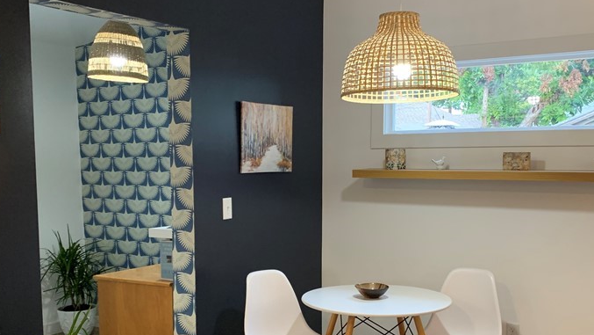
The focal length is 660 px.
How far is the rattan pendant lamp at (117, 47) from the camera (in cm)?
323.6
